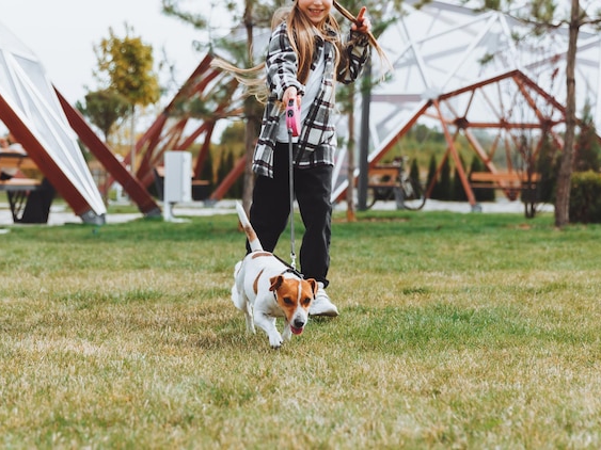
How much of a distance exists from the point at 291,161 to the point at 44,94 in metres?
9.88

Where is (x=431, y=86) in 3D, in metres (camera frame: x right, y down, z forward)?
(3.14, -3.31, 20.68)

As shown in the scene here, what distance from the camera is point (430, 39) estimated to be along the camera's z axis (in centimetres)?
2208

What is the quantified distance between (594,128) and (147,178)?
11.0 meters

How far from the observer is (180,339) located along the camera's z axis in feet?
13.4

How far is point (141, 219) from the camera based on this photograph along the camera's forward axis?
15760mm

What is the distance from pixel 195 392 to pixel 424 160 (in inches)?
888

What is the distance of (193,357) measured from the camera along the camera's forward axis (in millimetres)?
3619

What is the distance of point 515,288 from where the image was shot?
6028 millimetres

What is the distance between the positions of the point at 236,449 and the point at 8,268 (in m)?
5.54

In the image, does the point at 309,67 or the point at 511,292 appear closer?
the point at 309,67

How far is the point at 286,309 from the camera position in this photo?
145 inches

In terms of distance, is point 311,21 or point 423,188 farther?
point 423,188

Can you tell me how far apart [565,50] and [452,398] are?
1983cm

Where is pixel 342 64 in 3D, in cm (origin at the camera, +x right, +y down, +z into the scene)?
(24, -91, 490)

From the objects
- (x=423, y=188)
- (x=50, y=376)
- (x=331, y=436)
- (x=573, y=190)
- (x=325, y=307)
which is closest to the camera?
(x=331, y=436)

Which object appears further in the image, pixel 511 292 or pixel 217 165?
pixel 217 165

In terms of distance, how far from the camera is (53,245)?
968 cm

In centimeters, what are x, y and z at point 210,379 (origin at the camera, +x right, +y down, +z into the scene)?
(-33, 57, 320)

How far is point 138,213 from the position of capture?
18.9 m

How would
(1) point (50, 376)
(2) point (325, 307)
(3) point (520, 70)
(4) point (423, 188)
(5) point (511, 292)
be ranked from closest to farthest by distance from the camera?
1. (1) point (50, 376)
2. (2) point (325, 307)
3. (5) point (511, 292)
4. (3) point (520, 70)
5. (4) point (423, 188)

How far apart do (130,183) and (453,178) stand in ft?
42.5

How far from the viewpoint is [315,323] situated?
14.9 ft
